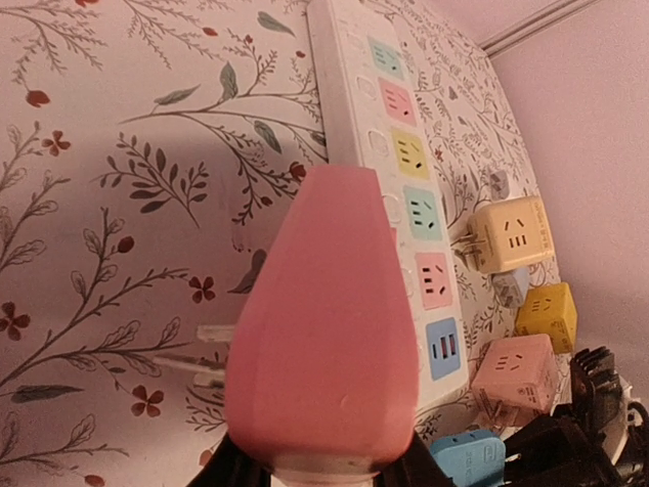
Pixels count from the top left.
Input: What distance is the surface at (x=412, y=94) from the camera at? Roughly is fine. Tell me briefly.
Output: 25 cm, roughly.
Input: Let me know the depth of the beige adapter located at (x=513, y=235). Roughly is fine. Tell me briefly.
Output: Roughly 26 cm from the viewpoint.
Input: Checking: how far is the pink adapter located at (x=518, y=377) from my camera right now? Roughly is fine. Tell me briefly.
Output: I'd estimate 23 cm.
